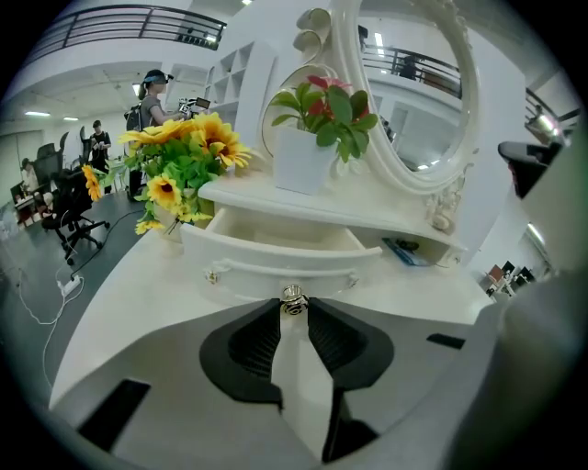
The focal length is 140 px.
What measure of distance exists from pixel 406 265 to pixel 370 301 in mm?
176

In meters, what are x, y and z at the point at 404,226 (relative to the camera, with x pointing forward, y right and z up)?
(0.188, 0.179, 0.012)

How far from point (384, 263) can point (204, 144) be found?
0.354 meters

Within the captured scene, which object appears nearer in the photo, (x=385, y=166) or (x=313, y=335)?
(x=313, y=335)

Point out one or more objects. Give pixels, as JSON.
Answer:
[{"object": "counter", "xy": [139, 304]}, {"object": "drawer", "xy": [277, 262]}]

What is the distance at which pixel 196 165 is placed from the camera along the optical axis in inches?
4.67

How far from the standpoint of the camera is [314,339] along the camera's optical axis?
0.090 metres

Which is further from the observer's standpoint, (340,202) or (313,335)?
(340,202)

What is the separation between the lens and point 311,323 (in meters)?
0.095

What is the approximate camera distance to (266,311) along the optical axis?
81mm

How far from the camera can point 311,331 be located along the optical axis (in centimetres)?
9.4

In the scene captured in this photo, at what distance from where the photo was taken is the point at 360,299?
0.542ft

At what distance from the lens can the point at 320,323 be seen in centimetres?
8.4

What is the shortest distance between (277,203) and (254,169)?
13.9 cm

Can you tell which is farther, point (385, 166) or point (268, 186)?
point (385, 166)

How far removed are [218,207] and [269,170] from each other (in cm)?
12.7

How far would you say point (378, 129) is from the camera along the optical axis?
0.624 feet

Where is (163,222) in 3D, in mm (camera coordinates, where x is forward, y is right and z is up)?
(116, -138, 12)
